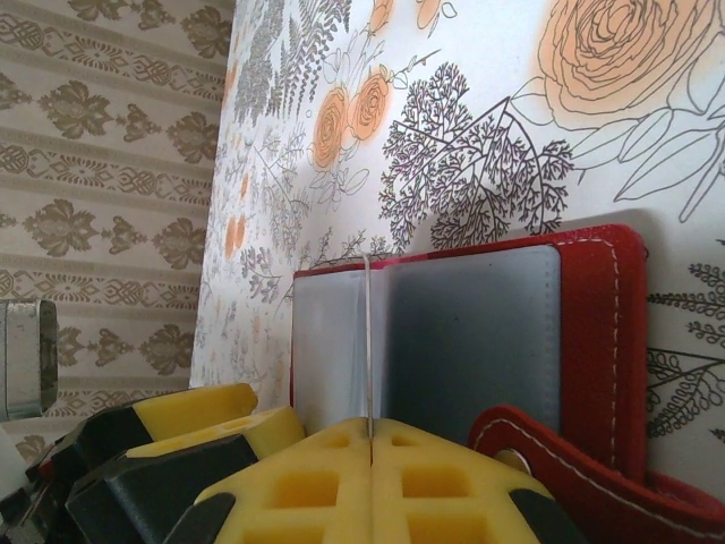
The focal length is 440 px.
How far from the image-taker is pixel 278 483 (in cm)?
6.9

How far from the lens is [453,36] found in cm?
13.3

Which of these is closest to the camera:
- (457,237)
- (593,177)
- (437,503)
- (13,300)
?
(437,503)

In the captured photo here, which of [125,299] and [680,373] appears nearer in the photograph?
[680,373]

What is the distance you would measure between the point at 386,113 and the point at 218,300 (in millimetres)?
304

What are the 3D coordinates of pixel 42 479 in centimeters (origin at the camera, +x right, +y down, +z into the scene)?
(-12.3, 7.9, 16.7)

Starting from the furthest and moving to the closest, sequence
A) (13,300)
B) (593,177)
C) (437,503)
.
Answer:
(13,300) → (593,177) → (437,503)

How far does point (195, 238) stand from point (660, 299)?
0.593m

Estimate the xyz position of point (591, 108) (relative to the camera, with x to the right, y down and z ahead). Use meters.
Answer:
(0.046, -0.033, 0.089)

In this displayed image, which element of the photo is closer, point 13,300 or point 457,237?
point 457,237

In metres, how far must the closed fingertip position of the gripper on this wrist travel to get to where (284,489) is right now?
0.027

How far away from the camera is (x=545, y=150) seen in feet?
0.323

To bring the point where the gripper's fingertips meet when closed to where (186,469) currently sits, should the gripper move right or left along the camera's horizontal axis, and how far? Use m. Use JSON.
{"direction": "left", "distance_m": 0.054}

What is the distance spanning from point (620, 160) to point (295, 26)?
263 mm

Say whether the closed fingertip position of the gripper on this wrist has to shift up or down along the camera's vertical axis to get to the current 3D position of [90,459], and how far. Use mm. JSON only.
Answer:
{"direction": "down", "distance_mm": 43}

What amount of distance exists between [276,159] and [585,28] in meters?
0.226

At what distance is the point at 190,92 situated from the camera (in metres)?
0.581

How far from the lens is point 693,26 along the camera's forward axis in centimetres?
7.4

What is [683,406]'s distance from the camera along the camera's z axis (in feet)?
0.227

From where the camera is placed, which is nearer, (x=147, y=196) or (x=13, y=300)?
(x=13, y=300)

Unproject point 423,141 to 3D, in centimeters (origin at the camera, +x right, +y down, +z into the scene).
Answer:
(1.8, -4.2, 14.2)

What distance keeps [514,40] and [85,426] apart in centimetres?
24.0

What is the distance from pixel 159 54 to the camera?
1.838 feet

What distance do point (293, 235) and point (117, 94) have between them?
44.7 cm

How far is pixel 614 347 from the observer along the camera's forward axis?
73 millimetres

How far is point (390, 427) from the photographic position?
84 millimetres

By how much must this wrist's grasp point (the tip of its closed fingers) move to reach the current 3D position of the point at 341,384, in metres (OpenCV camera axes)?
(-0.009, 0.000, 0.045)
